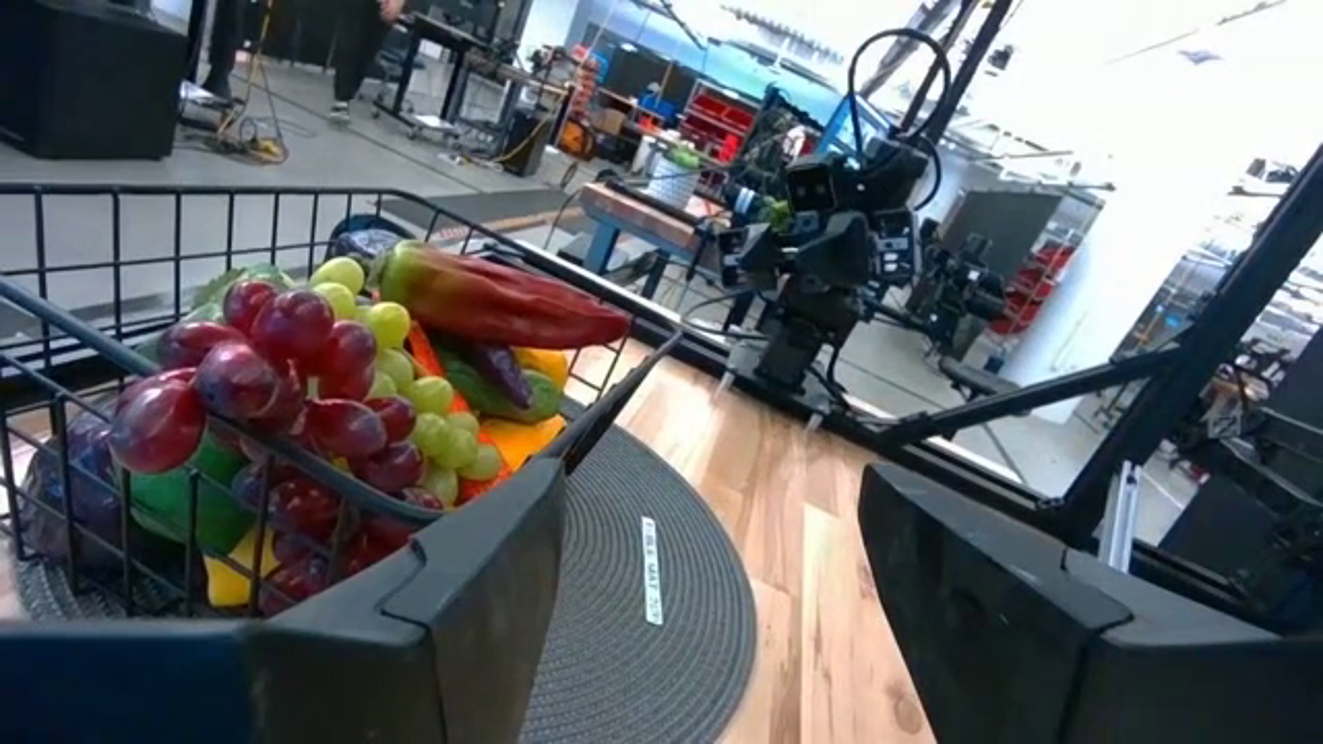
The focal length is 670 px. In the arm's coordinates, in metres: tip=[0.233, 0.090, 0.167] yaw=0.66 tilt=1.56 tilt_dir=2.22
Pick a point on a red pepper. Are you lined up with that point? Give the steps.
Red pepper: pixel (497, 300)
Spot straight below the gripper: below the picture
Gap right in the picture ≈ -0.079 m
Gap up in the picture ≈ 0.233 m
Picture right, in the arm's axes = (cos(yaw), sin(yaw)) = (cos(0.66), sin(0.66)) = (0.790, 0.613)
Picture up, in the arm's axes = (-sin(yaw), cos(yaw)) = (-0.613, 0.790)
Move = gap right * picture right + gap up * picture up = -0.079 * (0.790, 0.613) + 0.233 * (-0.613, 0.790) = (-0.205, 0.136) m
New position = tip + move = (0.233, 0.090) + (-0.205, 0.136) = (0.028, 0.226) m
Distance to move = sqrt((-0.205)^2 + 0.136^2) = 0.246 m
Lined up (within 0.02 m)? 0.246 >= 0.02, so no
